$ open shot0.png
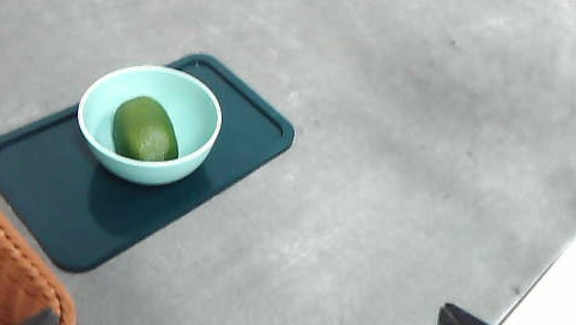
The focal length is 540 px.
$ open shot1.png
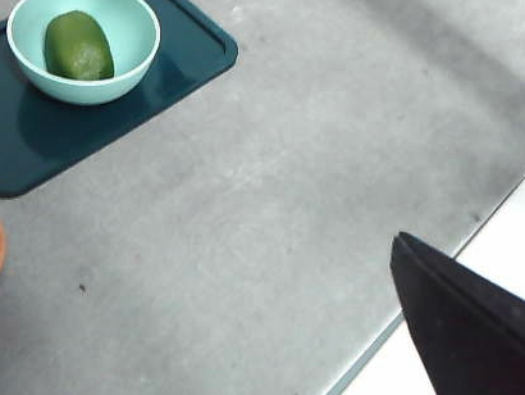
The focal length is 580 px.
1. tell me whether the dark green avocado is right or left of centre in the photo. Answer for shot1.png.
Left
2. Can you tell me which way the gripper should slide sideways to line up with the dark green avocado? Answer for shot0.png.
Left
